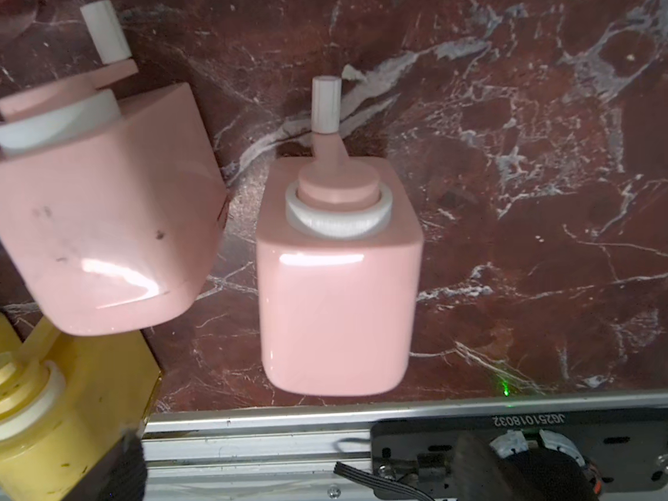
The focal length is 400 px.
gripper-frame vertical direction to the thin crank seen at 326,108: up
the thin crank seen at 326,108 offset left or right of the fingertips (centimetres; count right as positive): 1
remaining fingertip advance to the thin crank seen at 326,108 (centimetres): 10
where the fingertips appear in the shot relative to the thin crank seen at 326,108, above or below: below
